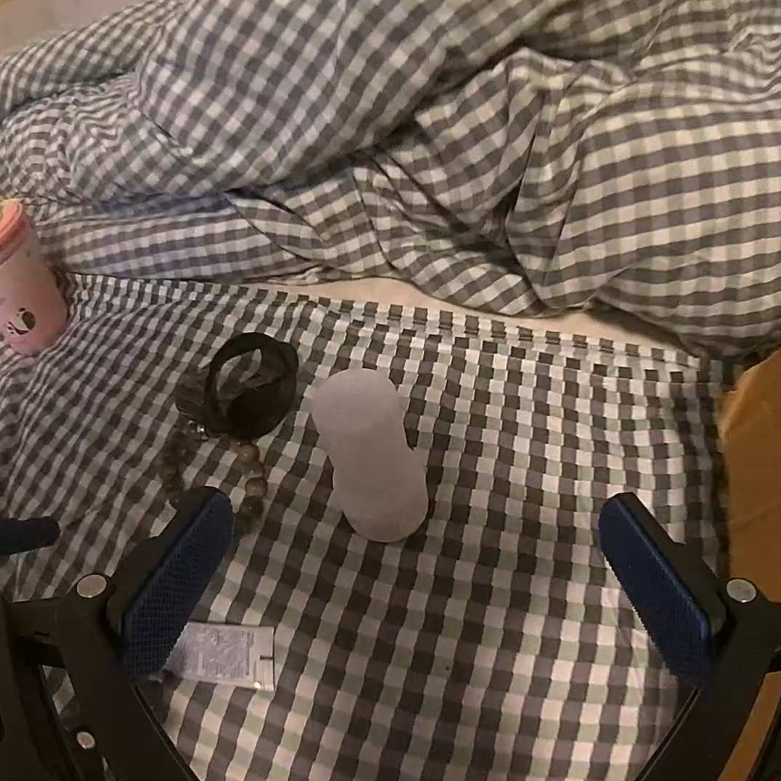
For the frosted white cylinder, the width is 3.1 cm.
Relative to the camera, the frosted white cylinder sits at a depth of 17.7 cm.
